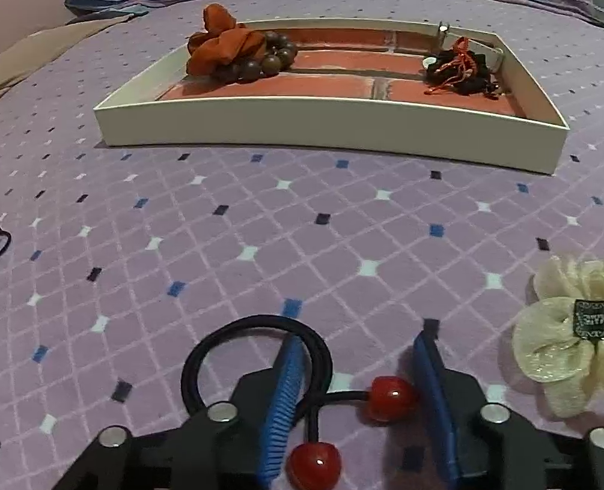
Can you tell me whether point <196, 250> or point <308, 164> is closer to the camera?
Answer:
point <196, 250>
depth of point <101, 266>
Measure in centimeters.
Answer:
17 centimeters
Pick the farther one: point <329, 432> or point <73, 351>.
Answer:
point <73, 351>
